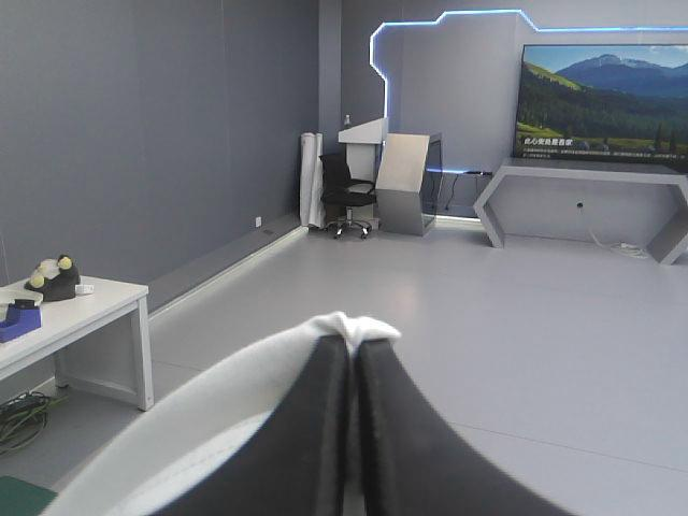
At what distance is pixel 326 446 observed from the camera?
77 millimetres

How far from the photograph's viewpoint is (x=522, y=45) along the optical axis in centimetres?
332.7

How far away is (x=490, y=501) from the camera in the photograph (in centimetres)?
6.1

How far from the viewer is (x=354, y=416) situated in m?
0.111

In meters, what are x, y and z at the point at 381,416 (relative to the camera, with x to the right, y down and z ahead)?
(0.006, 0.029, 0.085)

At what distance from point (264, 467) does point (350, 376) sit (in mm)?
40

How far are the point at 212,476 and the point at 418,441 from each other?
0.029 metres

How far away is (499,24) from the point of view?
3311 mm

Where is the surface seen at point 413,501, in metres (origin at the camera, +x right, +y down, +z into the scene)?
(0.008, 0.031, 0.062)

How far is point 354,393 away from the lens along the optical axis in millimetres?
110

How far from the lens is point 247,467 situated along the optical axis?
0.231 feet

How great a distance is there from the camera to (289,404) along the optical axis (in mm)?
88

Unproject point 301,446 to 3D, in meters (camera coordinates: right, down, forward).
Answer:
(-0.006, 0.030, 0.075)

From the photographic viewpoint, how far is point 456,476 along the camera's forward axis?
67 millimetres
